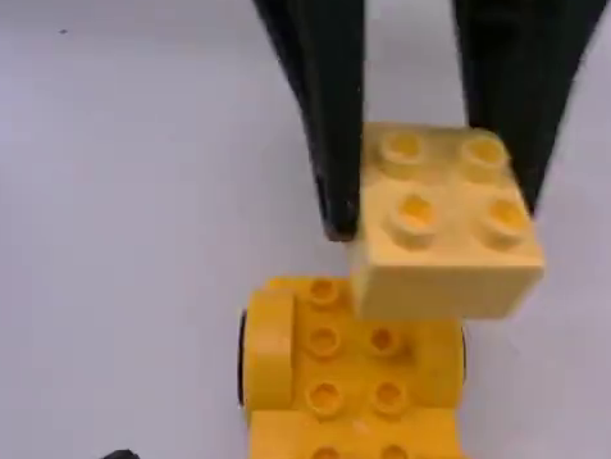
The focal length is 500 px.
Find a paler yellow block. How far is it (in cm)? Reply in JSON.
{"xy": [445, 246], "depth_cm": 8.7}
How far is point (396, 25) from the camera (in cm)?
28.3
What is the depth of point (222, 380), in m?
0.149
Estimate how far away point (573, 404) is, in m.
0.160
